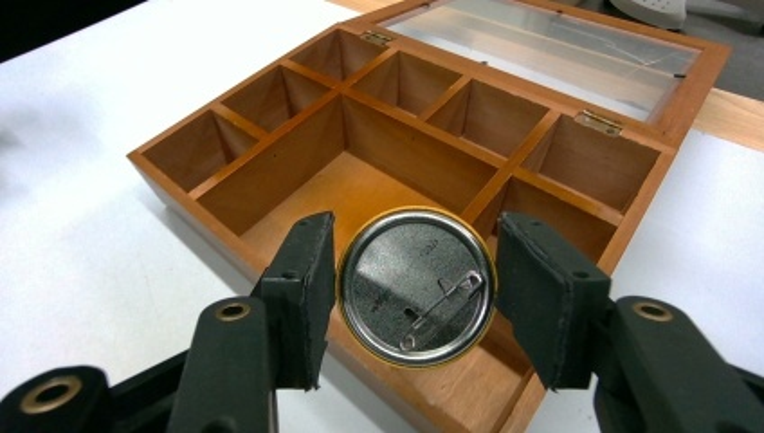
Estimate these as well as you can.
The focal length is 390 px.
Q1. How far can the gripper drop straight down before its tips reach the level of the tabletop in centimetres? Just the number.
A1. 11.5

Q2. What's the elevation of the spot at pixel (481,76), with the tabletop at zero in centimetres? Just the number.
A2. 5.2

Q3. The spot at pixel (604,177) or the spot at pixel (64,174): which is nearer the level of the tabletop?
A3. spot at pixel (64,174)

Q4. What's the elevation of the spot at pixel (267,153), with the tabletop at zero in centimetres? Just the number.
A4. 4.7

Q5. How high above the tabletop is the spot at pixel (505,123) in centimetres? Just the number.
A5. 2.9

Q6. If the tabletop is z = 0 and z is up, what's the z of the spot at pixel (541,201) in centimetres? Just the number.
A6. 4.5

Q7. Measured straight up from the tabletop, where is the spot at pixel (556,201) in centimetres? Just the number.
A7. 5.0

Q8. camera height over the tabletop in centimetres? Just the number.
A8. 20.9

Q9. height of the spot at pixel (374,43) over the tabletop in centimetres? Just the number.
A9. 5.1

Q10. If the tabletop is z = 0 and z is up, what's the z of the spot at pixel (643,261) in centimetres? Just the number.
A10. 0.0

